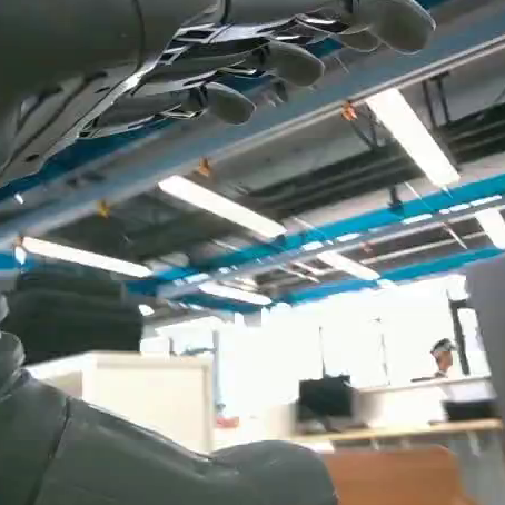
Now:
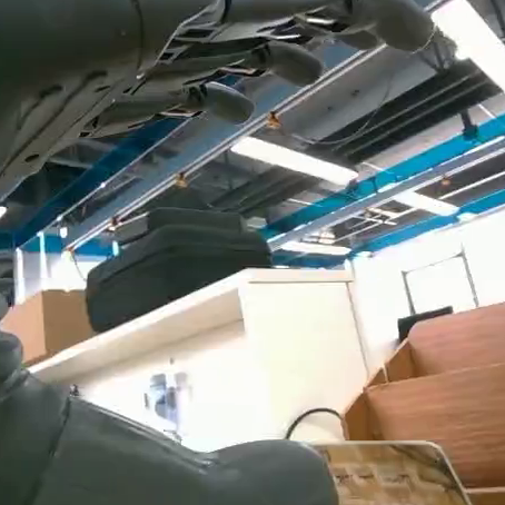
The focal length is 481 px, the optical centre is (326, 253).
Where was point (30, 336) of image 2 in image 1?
out of view
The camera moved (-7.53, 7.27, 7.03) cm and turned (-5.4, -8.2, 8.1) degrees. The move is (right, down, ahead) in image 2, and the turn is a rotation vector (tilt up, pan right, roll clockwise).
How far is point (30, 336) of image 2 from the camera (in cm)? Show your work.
Match in image 1: out of view, so can't triangulate
Depth: about 96.9 cm
